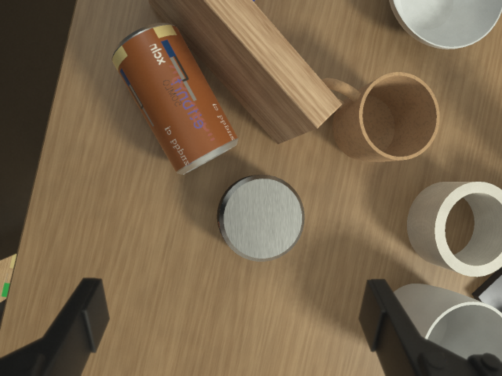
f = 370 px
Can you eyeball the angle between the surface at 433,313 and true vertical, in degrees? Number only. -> 0
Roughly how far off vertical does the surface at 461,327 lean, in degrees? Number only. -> 7
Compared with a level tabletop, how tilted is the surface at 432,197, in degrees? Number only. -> 90
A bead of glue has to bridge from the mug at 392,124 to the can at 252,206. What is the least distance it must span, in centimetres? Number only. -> 7.2
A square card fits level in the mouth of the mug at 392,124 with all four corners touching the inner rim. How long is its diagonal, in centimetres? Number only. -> 7.5
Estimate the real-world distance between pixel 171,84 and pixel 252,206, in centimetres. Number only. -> 13.2
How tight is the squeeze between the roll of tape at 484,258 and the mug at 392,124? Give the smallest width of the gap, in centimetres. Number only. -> 6.0
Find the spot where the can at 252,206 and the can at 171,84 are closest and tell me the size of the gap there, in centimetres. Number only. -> 3.2
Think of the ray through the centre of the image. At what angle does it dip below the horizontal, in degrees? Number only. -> 80
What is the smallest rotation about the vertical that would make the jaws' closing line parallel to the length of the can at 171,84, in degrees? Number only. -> 60
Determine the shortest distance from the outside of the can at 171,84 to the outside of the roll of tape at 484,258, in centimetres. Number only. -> 21.3
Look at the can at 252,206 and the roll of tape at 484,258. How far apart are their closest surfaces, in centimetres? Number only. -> 13.2
